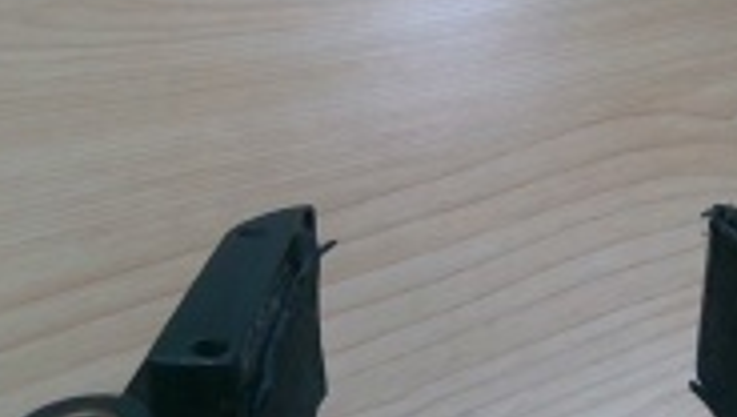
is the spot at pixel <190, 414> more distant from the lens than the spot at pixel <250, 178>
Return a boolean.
False
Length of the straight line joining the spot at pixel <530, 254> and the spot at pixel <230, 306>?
15.7 centimeters.
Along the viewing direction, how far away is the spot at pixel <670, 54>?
28.6 centimeters.
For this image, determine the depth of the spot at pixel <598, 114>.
26.4 centimeters.
